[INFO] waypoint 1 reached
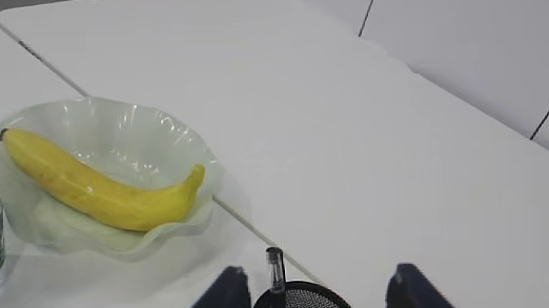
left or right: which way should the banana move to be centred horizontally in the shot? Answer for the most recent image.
Right.
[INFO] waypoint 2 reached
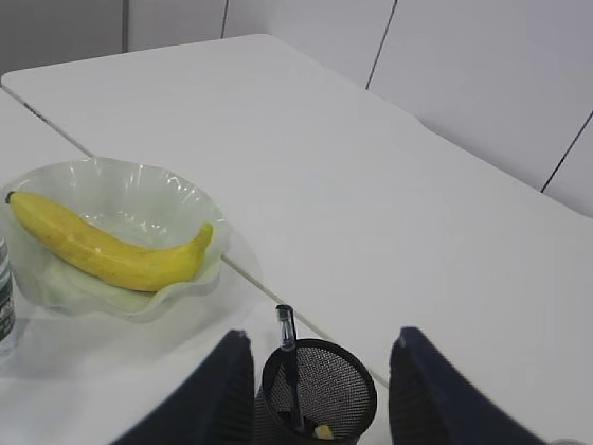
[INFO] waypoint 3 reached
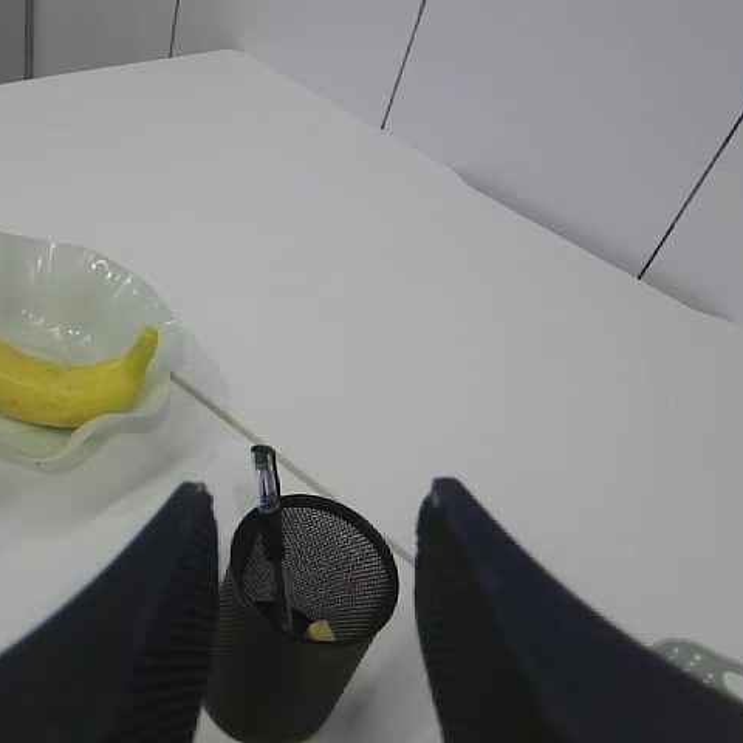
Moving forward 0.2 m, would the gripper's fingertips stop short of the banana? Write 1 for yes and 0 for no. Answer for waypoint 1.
1
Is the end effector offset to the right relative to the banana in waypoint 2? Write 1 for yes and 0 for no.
1
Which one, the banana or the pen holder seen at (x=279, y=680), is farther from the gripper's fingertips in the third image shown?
The banana.
